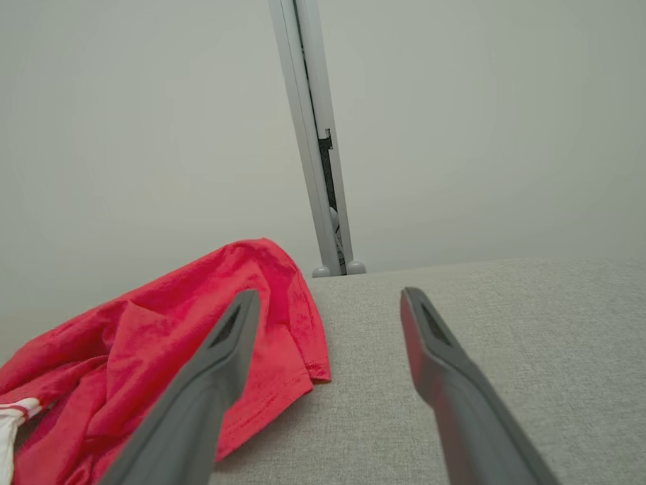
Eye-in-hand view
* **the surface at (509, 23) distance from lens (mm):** 536
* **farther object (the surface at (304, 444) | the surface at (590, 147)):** surface at (590, 147)
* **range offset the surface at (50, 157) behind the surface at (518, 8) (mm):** 139
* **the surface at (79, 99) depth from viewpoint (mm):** 623
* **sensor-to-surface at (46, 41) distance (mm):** 589
